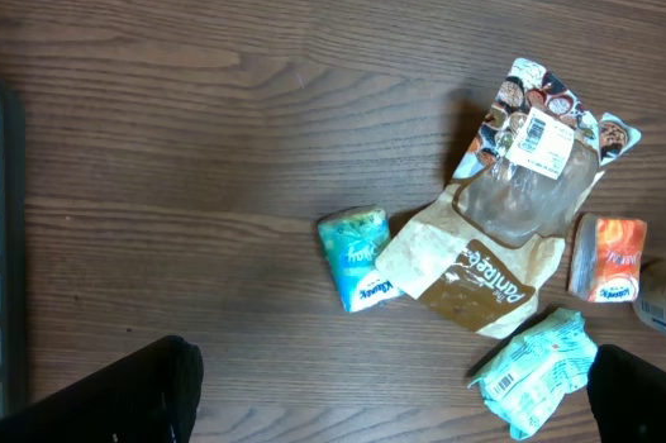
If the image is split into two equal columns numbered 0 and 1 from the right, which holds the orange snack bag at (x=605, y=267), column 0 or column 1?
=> Column 0.
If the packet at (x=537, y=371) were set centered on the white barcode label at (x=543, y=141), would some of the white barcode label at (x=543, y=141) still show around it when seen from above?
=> No.
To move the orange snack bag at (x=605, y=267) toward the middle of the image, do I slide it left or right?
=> Left.
